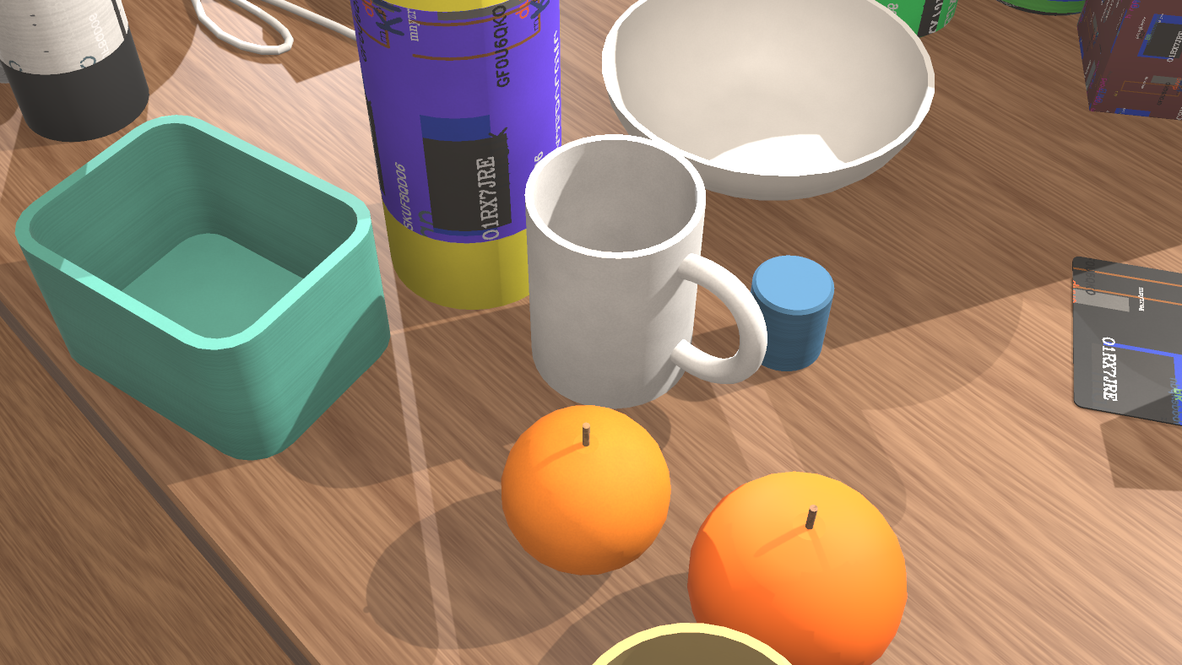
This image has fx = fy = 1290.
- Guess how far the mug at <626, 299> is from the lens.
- 46.5 cm
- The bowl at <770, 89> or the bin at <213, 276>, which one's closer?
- The bin
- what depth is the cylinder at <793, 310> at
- 49.8 cm
